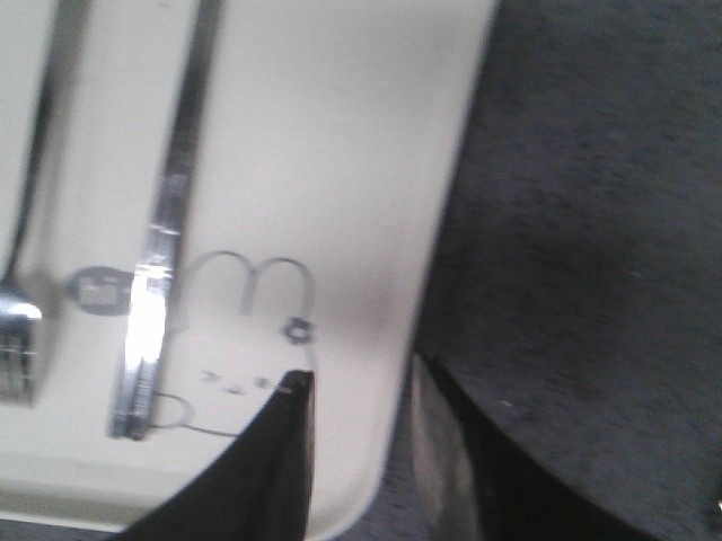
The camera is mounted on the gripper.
In this picture, how far from the camera is pixel x=500, y=168?
1. 0.105 meters 2. 0.210 meters
2
How far apart are pixel x=243, y=300 and pixel x=63, y=129 in real space, point to point?
1. 0.088 meters 2. 0.061 meters 3. 0.042 meters
1
Guess how far pixel x=54, y=223 is from the lens.
1. 0.110 meters 2. 0.203 meters
2
